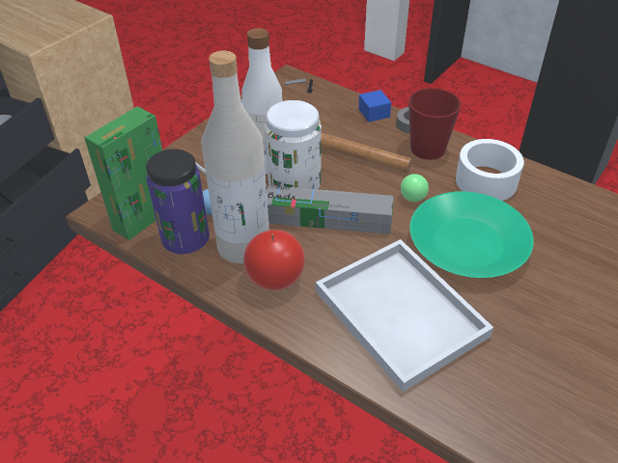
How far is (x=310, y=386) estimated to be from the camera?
1.733 m

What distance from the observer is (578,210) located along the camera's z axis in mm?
1001

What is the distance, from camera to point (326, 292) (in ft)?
2.836

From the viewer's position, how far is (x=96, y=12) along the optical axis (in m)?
1.967

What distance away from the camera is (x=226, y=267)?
0.925 metres

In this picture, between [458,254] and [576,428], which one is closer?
[576,428]

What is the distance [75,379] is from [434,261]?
1.216 meters

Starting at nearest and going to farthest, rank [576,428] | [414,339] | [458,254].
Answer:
[576,428] < [414,339] < [458,254]

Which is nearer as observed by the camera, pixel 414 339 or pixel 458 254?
pixel 414 339

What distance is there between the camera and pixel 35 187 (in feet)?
6.062

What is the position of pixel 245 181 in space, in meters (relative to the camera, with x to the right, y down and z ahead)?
(-0.079, -0.062, 0.829)

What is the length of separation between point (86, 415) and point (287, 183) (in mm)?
1018

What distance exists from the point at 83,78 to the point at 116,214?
1.182 metres

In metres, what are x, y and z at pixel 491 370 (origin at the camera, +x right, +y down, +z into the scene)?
(0.222, 0.170, 0.799)

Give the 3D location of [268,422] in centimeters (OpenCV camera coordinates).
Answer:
(-10.0, 47.8, 166.2)

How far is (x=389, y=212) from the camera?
94.4 centimetres

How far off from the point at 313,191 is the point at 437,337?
0.289 metres

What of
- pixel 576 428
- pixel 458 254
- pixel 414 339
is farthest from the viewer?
pixel 458 254

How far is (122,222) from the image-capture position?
94.2 cm

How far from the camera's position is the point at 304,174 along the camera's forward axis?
3.236 feet

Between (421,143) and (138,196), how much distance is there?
45.2 cm

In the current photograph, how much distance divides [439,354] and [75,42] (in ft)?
4.990
